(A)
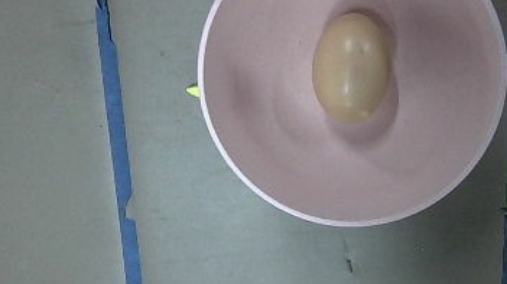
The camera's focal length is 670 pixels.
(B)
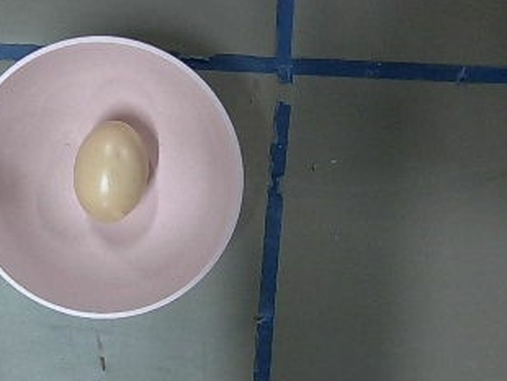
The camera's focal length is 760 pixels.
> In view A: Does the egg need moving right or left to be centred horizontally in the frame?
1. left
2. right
1. left
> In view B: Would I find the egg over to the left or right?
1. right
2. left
2. left
